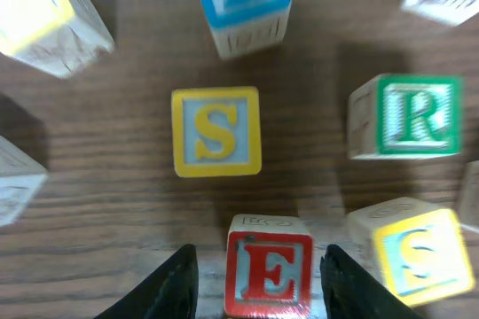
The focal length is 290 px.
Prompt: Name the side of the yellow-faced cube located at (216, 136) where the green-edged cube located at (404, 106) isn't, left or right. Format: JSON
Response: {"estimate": "left"}

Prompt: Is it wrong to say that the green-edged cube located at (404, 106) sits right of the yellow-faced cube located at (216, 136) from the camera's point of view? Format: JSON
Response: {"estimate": "no"}

